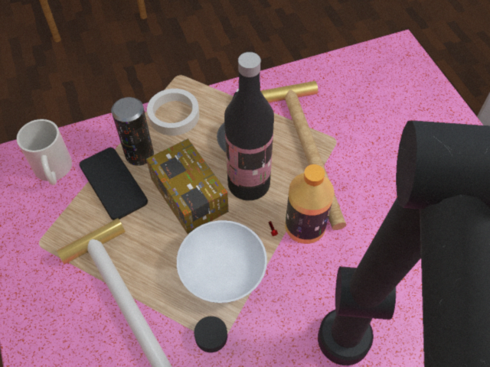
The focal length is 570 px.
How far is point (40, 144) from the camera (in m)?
1.033
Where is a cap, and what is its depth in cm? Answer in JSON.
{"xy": [210, 334], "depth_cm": 84.7}
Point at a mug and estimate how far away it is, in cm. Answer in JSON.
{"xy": [48, 157], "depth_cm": 96.9}
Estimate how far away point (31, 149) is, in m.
1.021
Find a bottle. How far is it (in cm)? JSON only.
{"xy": [249, 134], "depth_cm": 84.2}
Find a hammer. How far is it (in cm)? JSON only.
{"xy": [116, 286], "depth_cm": 88.4}
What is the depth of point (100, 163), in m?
1.034
